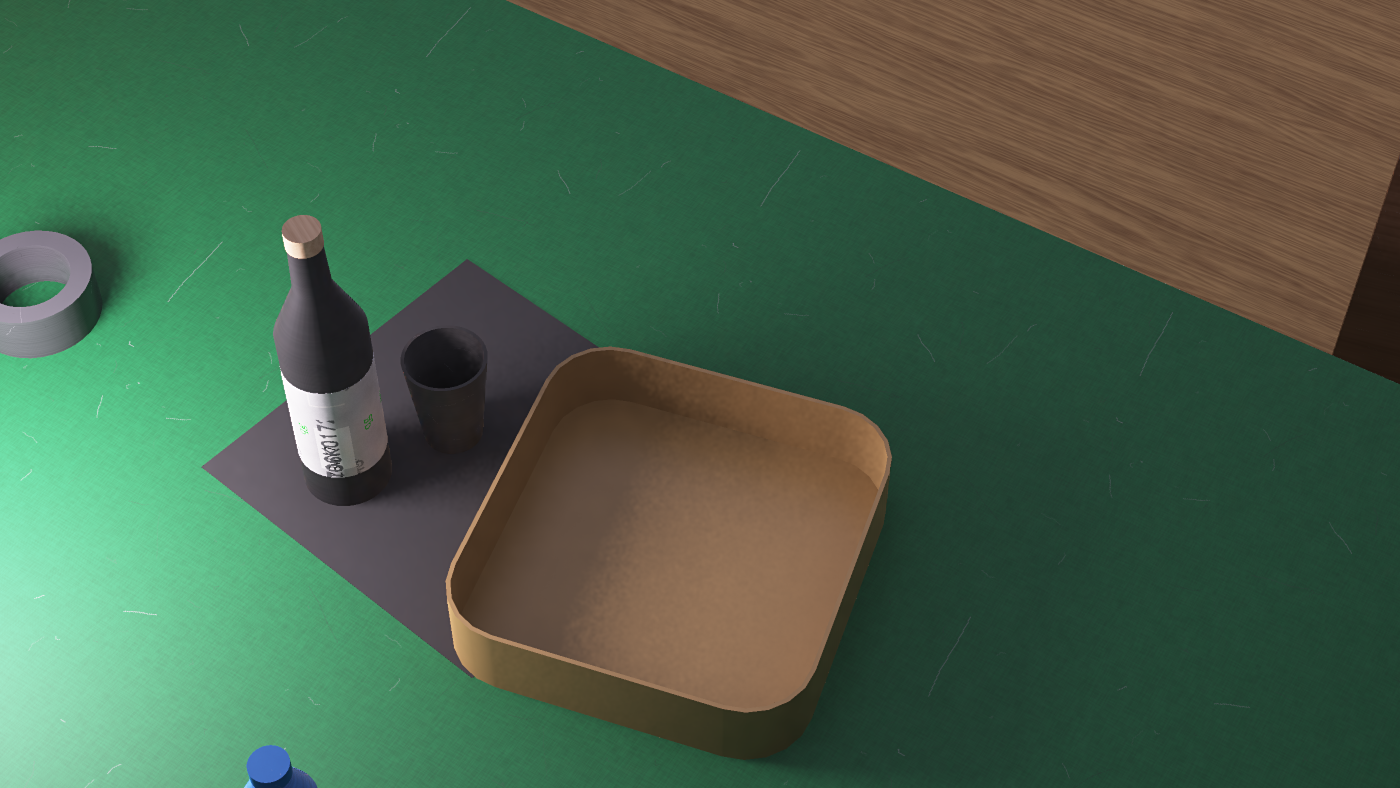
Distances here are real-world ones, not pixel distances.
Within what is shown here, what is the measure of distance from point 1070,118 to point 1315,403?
4.103ft

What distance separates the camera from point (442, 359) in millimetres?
1933

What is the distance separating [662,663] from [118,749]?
434mm

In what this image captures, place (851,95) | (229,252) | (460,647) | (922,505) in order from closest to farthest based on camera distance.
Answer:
1. (460,647)
2. (922,505)
3. (229,252)
4. (851,95)

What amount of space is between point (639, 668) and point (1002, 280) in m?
0.542

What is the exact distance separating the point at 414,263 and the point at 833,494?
1.542ft

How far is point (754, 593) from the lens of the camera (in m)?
1.849

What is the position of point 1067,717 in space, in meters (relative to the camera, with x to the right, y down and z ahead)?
(0.293, 0.258, 1.777)

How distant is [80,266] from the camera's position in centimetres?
202.3

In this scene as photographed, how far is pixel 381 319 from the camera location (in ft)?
6.716

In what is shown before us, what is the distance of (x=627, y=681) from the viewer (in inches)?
67.60

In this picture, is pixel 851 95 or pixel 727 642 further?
pixel 851 95

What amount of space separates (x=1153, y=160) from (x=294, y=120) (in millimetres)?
1374

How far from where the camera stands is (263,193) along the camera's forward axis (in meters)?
2.151

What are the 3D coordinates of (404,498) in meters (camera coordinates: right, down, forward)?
(-0.254, 0.090, 1.915)

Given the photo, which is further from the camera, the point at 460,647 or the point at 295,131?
the point at 295,131

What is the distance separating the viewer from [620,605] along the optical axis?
1.841 metres

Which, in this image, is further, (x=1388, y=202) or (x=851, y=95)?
(x=851, y=95)

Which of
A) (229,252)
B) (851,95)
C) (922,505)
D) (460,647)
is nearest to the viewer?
(460,647)

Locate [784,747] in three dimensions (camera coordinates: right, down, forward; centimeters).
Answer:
(6.6, 27.8, 175.5)

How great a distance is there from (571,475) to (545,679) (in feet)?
0.755

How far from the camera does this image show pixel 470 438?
193.6cm

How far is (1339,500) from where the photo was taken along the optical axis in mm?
1917
